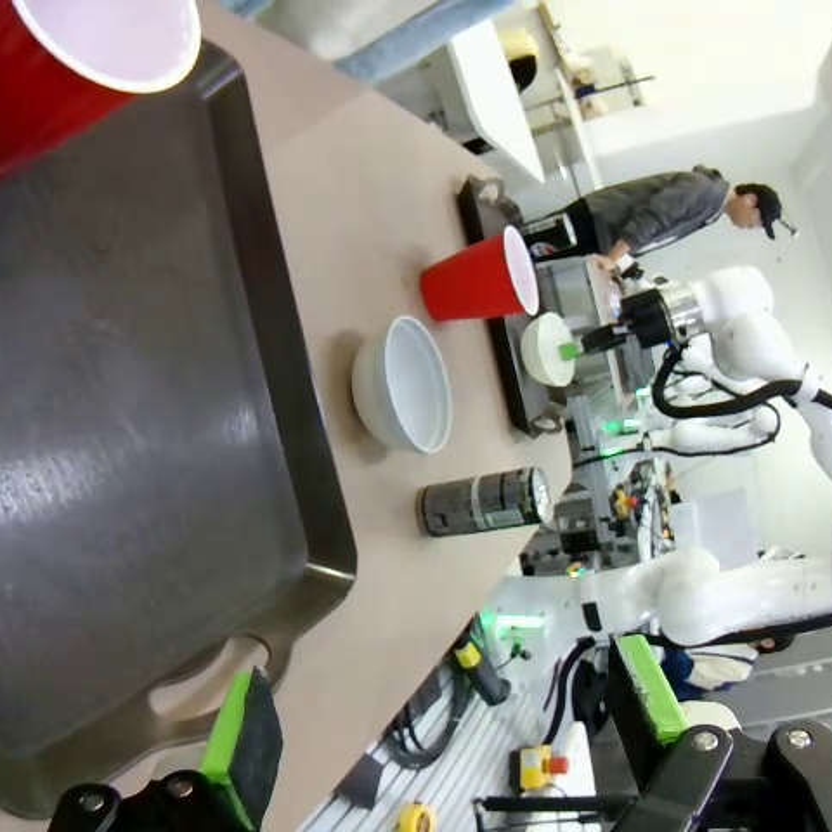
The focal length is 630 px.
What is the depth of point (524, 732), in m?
1.11
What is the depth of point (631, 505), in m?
2.52
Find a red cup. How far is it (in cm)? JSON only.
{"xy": [489, 281], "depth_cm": 57.7}
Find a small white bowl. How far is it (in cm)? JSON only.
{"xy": [389, 406], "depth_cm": 45.9}
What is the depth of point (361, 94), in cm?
61.2
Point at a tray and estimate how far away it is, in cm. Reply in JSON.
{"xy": [108, 498], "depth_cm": 29.0}
